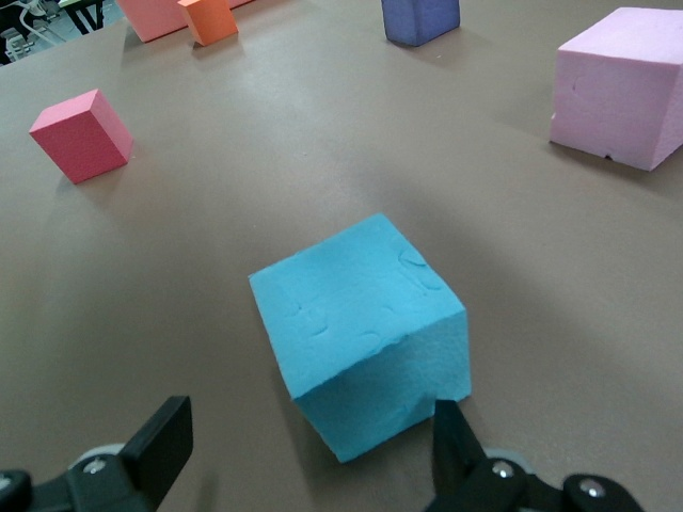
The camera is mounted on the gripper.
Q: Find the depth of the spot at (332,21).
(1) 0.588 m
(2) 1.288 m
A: 1
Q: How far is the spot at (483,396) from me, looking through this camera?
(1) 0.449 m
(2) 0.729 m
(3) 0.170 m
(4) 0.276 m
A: 3
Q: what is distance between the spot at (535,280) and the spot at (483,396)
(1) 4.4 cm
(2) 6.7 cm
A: 2
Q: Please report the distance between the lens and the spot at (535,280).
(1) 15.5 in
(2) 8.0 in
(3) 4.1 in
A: 2
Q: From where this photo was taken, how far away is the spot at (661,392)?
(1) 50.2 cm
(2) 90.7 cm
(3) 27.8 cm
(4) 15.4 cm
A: 4
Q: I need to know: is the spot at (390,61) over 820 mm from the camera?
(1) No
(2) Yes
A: 1
